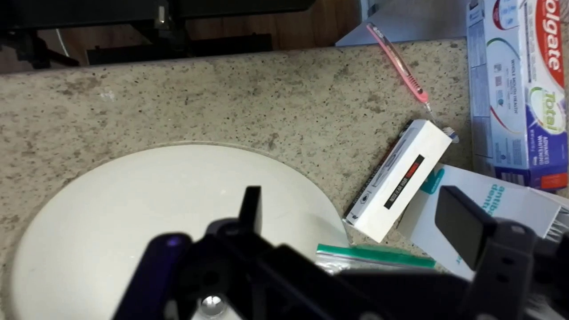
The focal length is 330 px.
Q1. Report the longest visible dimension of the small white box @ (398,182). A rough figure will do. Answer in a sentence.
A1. Along its longest axis, the small white box @ (398,182) measures 16 cm.

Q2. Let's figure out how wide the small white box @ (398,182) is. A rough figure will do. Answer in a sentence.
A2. Side to side, the width of the small white box @ (398,182) is about 5 cm.

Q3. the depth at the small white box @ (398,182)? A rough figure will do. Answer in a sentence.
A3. The small white box @ (398,182) sits 41 cm from the camera.

